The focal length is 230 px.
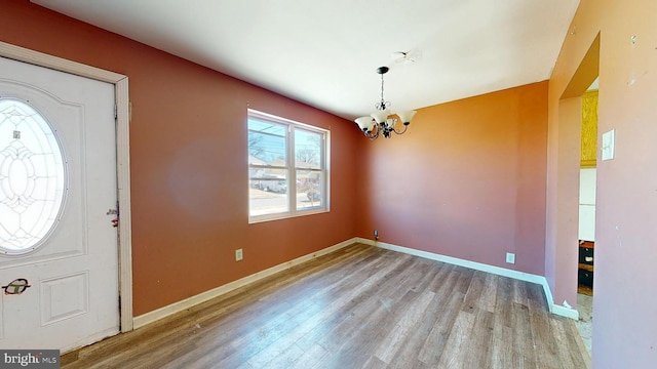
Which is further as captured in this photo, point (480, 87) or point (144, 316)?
point (480, 87)

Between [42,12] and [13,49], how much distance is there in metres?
0.34

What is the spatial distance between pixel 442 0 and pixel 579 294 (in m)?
3.31

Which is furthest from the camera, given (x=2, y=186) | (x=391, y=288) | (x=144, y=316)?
(x=391, y=288)

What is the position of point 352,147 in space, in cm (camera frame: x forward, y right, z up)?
(452, 48, 74)

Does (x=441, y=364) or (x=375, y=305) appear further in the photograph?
(x=375, y=305)

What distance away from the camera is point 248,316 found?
7.11 ft

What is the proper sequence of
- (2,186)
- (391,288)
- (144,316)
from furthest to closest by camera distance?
(391,288)
(144,316)
(2,186)

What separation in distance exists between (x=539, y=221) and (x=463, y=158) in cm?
118

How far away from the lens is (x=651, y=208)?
2.52 ft

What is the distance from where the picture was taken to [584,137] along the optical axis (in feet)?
8.80

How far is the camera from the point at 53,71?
1641 millimetres

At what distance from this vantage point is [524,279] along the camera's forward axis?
292 cm

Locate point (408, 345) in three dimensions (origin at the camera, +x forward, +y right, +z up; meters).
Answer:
(1.79, 0.62, -1.27)

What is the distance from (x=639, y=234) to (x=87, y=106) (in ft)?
10.7

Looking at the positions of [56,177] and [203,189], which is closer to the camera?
[56,177]

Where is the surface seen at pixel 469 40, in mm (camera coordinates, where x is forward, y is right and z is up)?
(1956, 1212, 1238)

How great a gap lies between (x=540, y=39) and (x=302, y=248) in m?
3.52

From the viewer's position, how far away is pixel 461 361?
1.64m

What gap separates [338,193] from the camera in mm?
4230

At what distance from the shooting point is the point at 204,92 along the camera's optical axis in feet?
7.94

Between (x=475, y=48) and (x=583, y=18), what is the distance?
71cm

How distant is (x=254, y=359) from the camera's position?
165 cm
